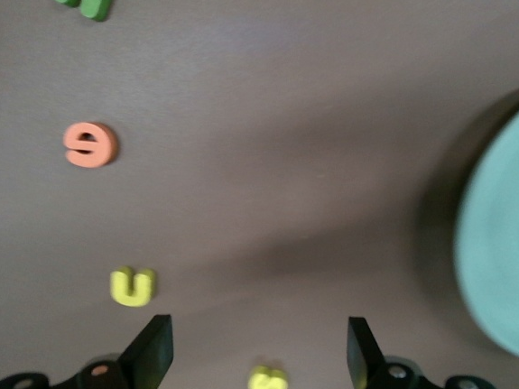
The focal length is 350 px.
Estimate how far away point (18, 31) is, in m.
0.187
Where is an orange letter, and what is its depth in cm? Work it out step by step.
Pixel: (91, 142)
Edges: (64, 144), (116, 144)
Size in pixels = 116 − 64 = 52 px
True size ≈ 2.8 cm
Depth = focal length × true size ÷ size in pixels = 350 × 2.8 ÷ 52 = 18.8 cm
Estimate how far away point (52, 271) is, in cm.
22.5
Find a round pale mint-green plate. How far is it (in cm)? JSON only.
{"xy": [514, 286], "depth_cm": 23.2}
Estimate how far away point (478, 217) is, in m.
0.212
